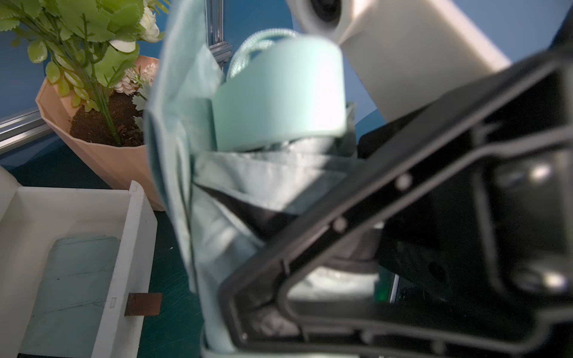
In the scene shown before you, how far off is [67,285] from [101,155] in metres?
0.134

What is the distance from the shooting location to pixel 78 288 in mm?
206

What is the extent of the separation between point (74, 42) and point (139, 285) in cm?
26.1

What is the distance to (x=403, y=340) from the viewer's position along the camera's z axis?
0.057 metres

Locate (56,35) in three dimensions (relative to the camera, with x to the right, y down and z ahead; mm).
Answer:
(-232, -148, 205)

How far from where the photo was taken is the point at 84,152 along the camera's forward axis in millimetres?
239

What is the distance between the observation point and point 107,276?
218 mm

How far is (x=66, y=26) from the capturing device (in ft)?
0.654

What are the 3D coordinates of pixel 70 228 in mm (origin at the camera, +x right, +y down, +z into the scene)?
(-279, 47, 261)

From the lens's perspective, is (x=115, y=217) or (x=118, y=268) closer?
(x=118, y=268)

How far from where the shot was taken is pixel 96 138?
277mm

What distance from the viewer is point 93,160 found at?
0.814 feet

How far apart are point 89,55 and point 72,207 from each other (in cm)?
16.7

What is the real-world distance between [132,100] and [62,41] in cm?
7.5

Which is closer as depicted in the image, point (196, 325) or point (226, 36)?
point (196, 325)

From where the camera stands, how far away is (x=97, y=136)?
0.278 m

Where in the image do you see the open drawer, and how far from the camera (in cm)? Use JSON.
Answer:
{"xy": [133, 235], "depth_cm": 21.5}

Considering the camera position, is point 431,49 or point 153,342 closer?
point 431,49
